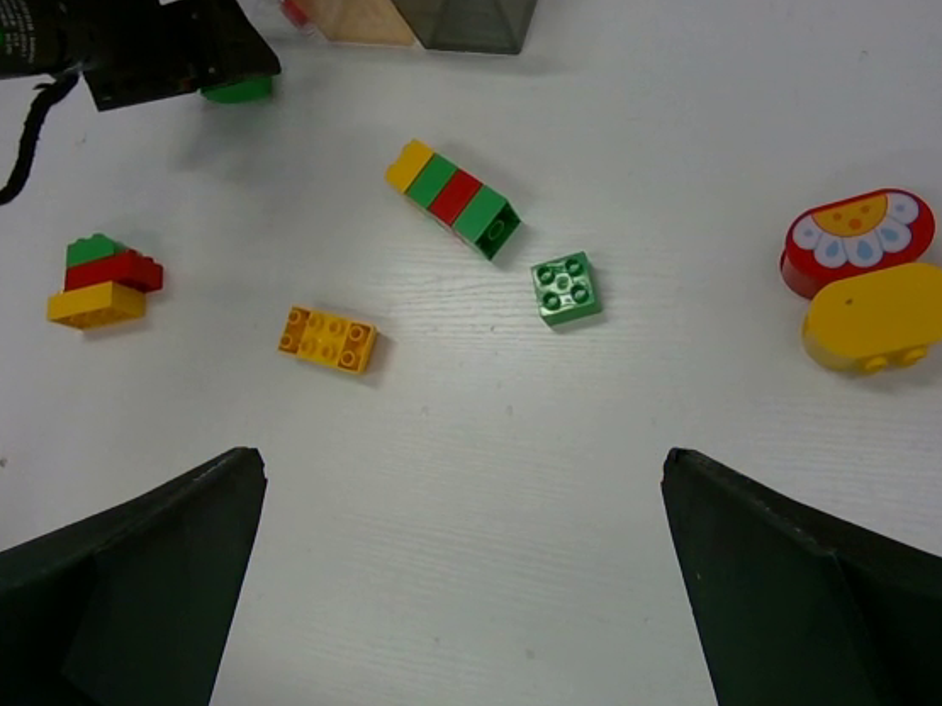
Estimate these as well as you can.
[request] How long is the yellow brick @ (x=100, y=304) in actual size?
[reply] Estimated 7 centimeters.
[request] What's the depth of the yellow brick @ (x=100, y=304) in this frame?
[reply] Somewhere near 47 centimeters.
